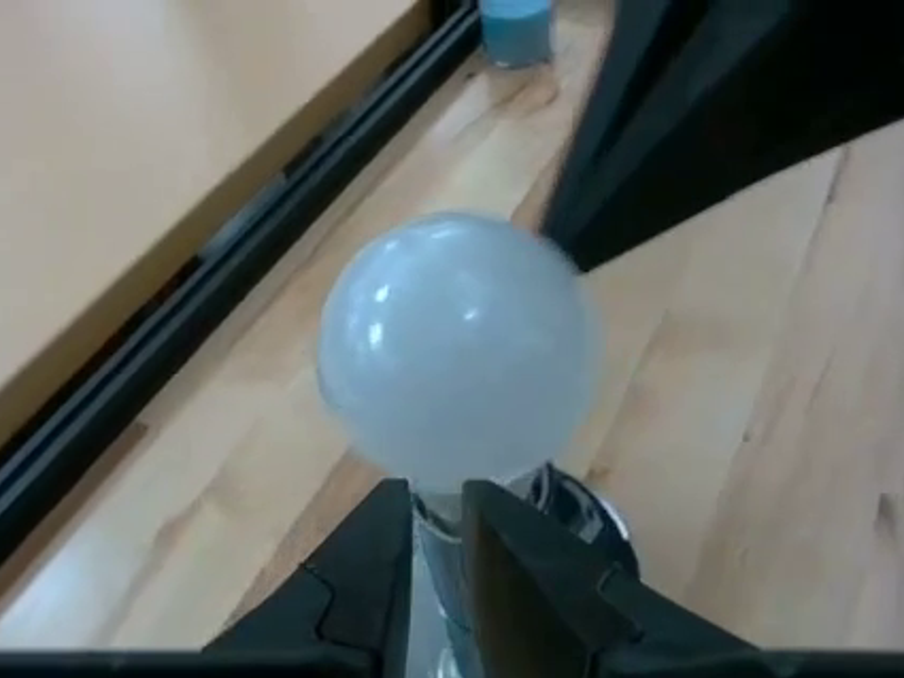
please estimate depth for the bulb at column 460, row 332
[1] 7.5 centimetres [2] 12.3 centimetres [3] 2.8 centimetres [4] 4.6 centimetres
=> 2
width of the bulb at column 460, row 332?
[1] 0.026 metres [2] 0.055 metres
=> 2
